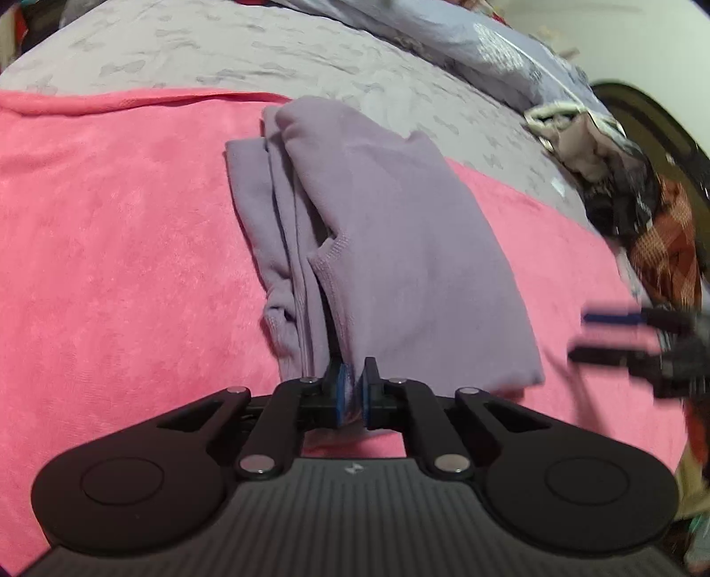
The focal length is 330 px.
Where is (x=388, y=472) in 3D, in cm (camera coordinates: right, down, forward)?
(0.6, 3.7, 6.1)

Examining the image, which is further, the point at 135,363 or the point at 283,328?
the point at 283,328

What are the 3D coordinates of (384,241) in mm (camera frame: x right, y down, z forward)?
(15, -27, 189)

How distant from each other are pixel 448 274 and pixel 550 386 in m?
0.151

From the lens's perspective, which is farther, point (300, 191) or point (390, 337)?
point (300, 191)

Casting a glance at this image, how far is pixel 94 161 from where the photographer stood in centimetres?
16.0

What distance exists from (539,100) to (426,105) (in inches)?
24.74

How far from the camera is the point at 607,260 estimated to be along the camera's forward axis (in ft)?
1.863

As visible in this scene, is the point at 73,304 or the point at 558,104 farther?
the point at 558,104

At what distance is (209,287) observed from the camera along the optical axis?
160mm

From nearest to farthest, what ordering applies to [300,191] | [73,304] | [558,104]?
[73,304] < [300,191] < [558,104]

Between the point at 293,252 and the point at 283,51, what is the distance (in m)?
0.392

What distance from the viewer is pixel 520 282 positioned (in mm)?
314

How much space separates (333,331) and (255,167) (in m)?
0.127

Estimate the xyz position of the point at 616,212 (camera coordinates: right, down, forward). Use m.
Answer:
(0.626, -0.186, 0.610)

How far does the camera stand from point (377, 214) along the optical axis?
0.197 metres

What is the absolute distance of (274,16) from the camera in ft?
1.555

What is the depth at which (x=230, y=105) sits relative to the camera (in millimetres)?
254

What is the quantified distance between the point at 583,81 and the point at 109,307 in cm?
156.2

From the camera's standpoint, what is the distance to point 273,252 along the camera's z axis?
0.585 feet

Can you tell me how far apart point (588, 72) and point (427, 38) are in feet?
4.245

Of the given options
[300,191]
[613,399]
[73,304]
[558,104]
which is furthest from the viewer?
[558,104]

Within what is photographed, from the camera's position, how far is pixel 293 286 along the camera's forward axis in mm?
169
